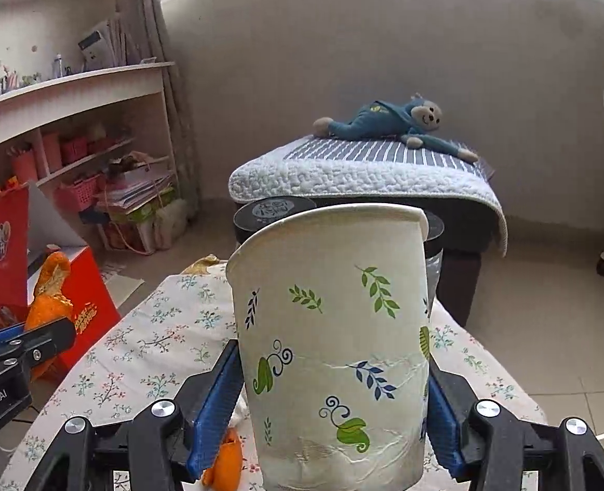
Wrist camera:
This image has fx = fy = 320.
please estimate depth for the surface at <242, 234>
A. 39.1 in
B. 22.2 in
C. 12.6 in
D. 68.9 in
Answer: C
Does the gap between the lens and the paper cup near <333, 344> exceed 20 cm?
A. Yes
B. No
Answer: B
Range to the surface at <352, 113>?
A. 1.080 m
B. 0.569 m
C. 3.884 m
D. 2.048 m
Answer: A
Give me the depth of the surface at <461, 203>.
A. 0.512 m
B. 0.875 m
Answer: A
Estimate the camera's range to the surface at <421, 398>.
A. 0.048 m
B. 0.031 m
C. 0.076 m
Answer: C
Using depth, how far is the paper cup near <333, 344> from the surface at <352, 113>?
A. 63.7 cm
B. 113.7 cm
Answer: B
